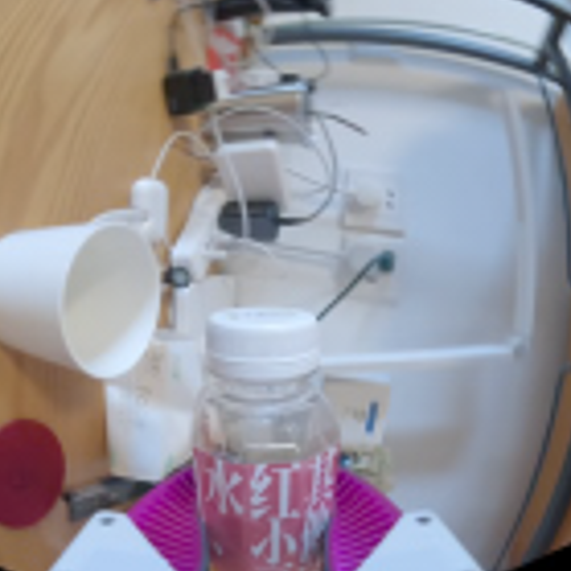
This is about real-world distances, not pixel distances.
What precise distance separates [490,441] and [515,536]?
0.173m

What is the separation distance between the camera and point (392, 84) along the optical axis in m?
0.472

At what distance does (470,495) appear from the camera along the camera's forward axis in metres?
0.401

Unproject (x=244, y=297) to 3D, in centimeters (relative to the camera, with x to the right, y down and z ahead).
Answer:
(-5.6, 1.6, 49.3)

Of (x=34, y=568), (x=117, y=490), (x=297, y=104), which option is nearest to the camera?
(x=34, y=568)

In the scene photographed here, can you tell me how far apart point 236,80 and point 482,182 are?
14.26 inches

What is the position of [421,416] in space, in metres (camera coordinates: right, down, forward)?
(0.183, 0.169, 0.430)

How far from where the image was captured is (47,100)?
0.175m

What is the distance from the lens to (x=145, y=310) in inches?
7.63

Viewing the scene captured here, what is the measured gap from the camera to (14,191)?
0.548ft

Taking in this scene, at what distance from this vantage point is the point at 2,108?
14.1 cm

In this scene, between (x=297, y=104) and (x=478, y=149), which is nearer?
(x=297, y=104)

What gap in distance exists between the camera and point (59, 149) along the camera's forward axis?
199mm

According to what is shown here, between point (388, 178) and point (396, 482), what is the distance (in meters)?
0.416

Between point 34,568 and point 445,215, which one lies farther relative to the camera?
point 445,215

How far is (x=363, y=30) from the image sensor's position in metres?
0.443

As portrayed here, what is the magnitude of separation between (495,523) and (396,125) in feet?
2.012

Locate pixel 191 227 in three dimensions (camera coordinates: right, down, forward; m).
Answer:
(-0.100, -0.063, 0.373)

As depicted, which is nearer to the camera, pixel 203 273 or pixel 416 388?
pixel 203 273

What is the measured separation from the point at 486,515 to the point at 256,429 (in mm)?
524

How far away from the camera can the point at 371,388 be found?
0.398 m

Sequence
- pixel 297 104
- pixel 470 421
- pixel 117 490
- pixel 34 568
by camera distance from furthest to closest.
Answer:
1. pixel 470 421
2. pixel 297 104
3. pixel 117 490
4. pixel 34 568

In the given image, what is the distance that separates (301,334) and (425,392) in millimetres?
396
